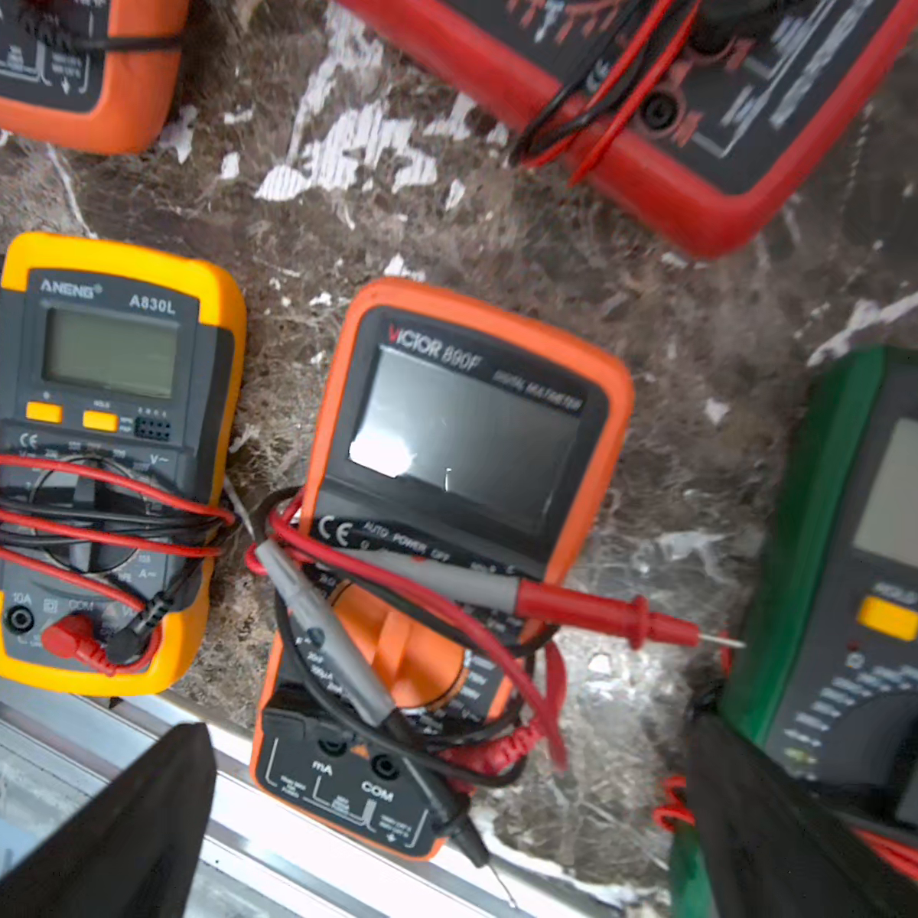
**Question:** How far forward, along the gripper's axis, is the red multimeter located at 777,71 from the tips of the jaws? Tell me briefly.
**Answer:** Around 0.090 m forward.

**Question:** Is the orange meter located at 63,71 located on the left relative to the gripper in this image? Yes or no?
**Answer:** Yes.

**Question:** Is moving up or moving down in the wrist cam view what aims the gripper at the red multimeter located at 777,71? Tell me briefly.
**Answer:** Up in the wrist-cam view.

**Question:** How far forward until the jaws are level with the orange meter located at 63,71? Tell me briefly.
**Answer:** Something like 0.129 m.

**Question:** Determine whether the red multimeter located at 777,71 is positioned to the right of the gripper in the frame. Yes or no?
**Answer:** Yes.

**Question:** Vertically, in the gripper's view, how far is the orange meter located at 63,71 from the jaws' center line? Answer in a sentence.
**Answer:** Move 0.117 m up.

